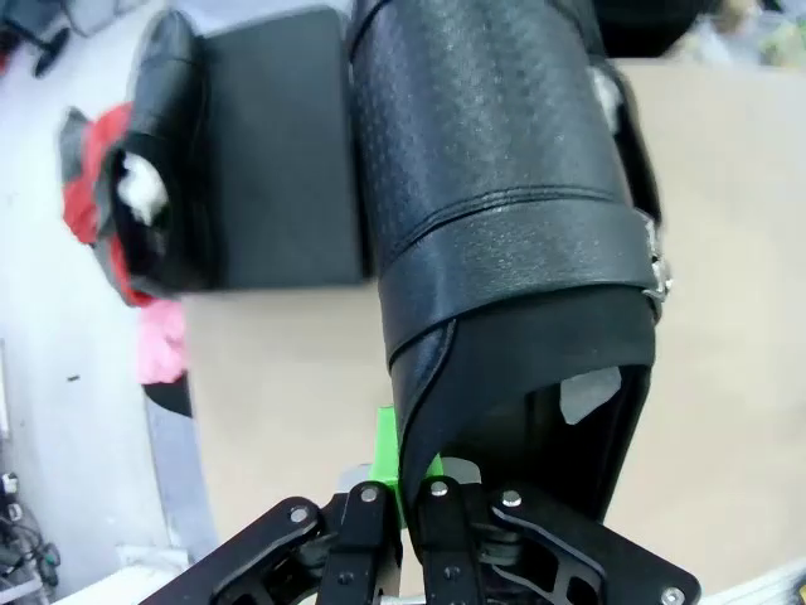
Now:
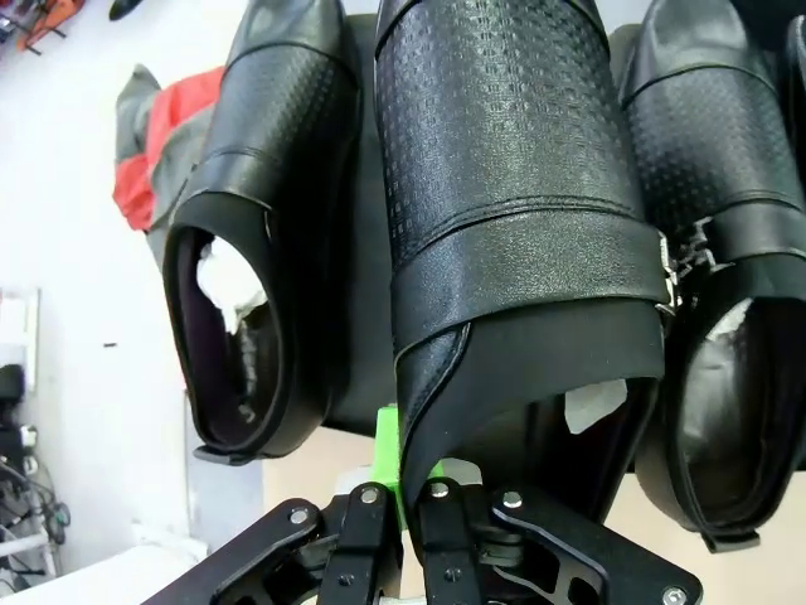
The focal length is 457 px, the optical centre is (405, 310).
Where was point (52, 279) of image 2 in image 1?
[12, 327]
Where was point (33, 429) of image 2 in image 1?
[13, 475]
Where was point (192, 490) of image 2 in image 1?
[166, 501]
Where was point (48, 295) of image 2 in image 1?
[10, 343]
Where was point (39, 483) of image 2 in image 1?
[25, 526]
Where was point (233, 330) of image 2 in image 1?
[146, 219]
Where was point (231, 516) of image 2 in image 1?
[204, 518]
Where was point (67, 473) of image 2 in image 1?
[50, 511]
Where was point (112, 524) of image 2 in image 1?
[99, 552]
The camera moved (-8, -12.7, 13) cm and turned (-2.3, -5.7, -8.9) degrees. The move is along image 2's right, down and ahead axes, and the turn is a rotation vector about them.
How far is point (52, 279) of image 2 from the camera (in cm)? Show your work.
Same point in image 1: (12, 327)
Lens distortion: too large to triangulate
Estimated depth ≈ 173.7 cm
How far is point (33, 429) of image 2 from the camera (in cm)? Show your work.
Same point in image 1: (13, 475)
Lens distortion: too large to triangulate
Estimated depth ≈ 170.2 cm
